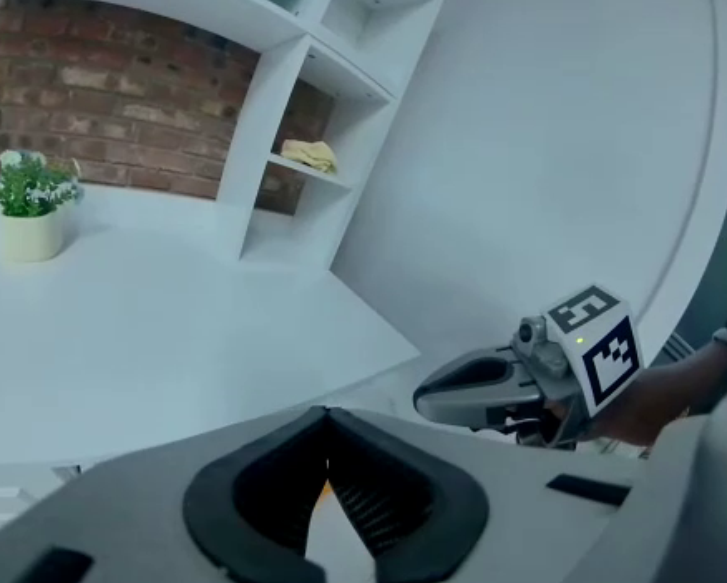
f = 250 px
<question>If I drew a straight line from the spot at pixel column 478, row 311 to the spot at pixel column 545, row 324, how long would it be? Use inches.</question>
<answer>23.8 in</answer>
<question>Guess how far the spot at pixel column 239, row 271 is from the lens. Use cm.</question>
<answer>50.6 cm</answer>
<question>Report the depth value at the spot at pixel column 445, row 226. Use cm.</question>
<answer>84.2 cm</answer>
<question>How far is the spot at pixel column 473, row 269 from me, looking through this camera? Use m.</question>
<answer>0.786 m</answer>
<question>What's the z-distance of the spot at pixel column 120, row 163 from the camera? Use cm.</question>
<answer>42.1 cm</answer>
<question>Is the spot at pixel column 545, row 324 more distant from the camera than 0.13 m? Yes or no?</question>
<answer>yes</answer>
